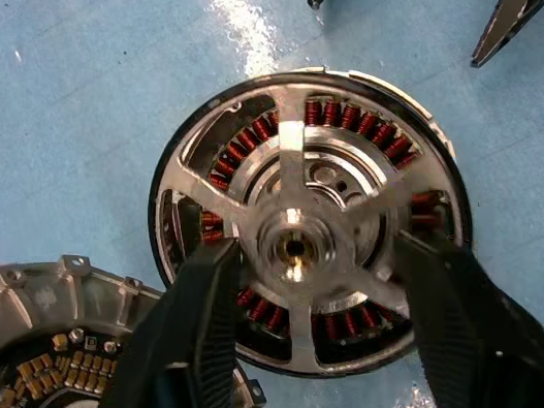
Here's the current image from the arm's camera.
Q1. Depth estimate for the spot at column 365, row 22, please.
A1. 16.1 cm.

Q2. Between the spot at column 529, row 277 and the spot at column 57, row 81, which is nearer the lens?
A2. The spot at column 529, row 277.

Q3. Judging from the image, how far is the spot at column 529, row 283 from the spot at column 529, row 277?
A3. 0.2 cm.

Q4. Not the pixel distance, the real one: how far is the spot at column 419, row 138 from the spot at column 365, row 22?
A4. 7.2 cm.

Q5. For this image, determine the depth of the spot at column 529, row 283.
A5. 14.4 cm.

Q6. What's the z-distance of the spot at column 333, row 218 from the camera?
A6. 10.2 cm.

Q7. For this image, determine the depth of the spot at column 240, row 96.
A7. 11.9 cm.

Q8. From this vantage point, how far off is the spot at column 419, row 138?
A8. 11.5 cm.

